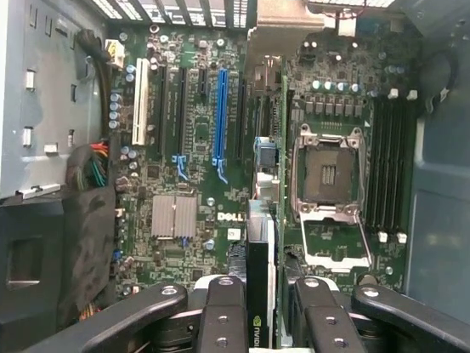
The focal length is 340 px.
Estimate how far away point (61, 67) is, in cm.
26.4
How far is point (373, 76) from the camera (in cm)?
35.3
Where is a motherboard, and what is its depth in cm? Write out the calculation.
Position in the image: (310, 138)
Endpoints: (120, 160), (412, 155)
Size in pixels = sqrt((412 - 120)**2 + (160 - 155)**2) = 292 px
True size ~ 30.7 cm
Distance from the camera = focal length * true size / size in pixels = 340 * 30.7 / 292 = 35.7 cm
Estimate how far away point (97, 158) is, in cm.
30.7
